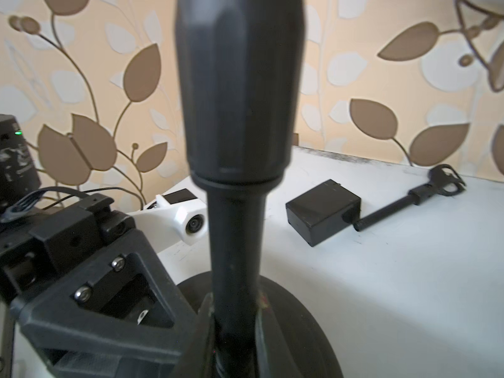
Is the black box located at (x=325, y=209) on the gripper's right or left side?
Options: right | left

right

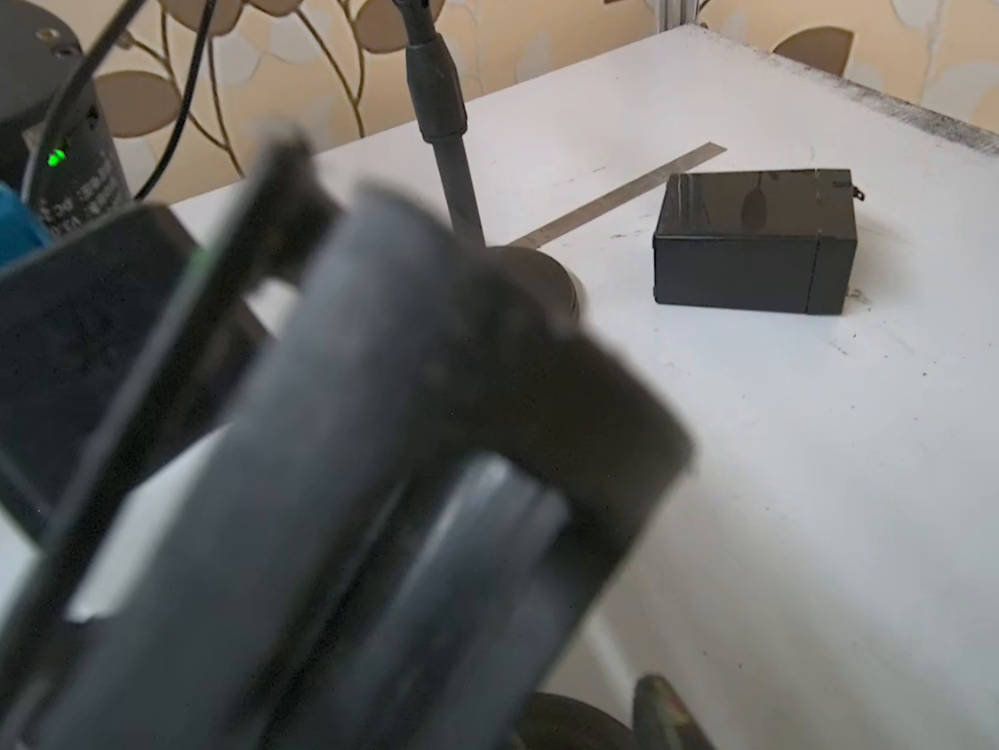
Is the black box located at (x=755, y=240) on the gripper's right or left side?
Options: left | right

right

